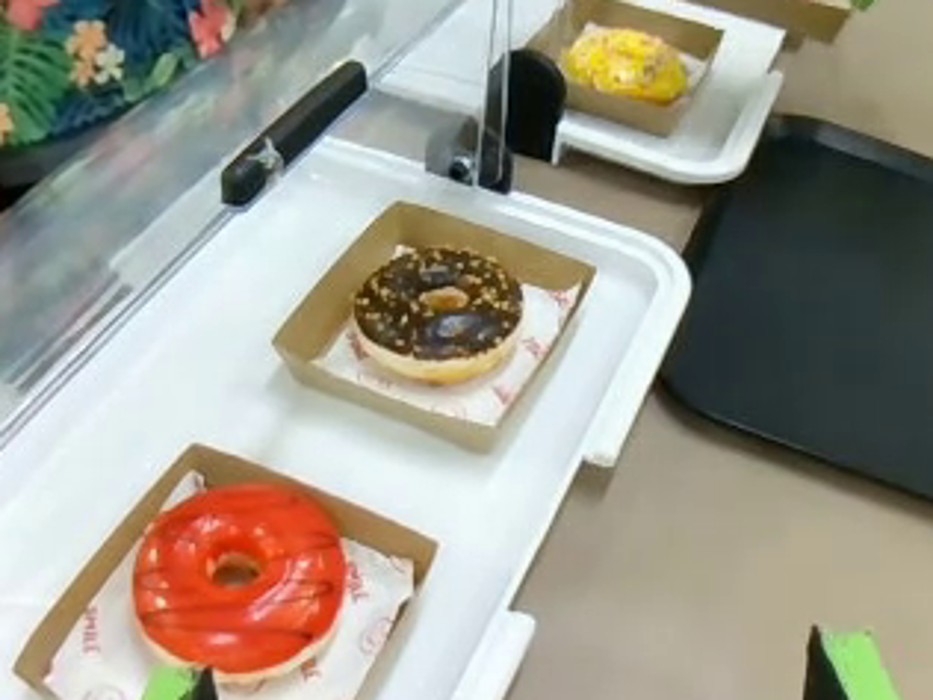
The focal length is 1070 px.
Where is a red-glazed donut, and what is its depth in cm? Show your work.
Pixel: (240, 571)
Opposite edges: (134, 580), (343, 580)
Size in pixels = 343 - 134 = 209 px
Physical size ≈ 9.1 cm
Depth = focal length * physical size / size in pixels = 1070 * 9.1 / 209 = 46.6 cm
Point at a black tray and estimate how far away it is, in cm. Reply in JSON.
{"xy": [878, 323], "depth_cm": 64.4}
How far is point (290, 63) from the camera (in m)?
0.46
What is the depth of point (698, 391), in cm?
59.3
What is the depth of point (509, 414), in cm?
54.5
